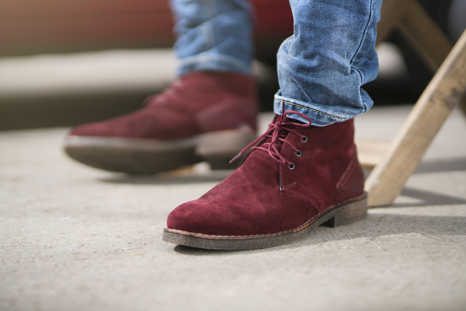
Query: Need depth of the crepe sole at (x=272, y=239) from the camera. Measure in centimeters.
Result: 77.1 cm
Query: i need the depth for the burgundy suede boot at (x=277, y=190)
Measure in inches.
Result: 31.3 in
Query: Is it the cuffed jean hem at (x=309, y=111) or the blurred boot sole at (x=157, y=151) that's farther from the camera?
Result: the blurred boot sole
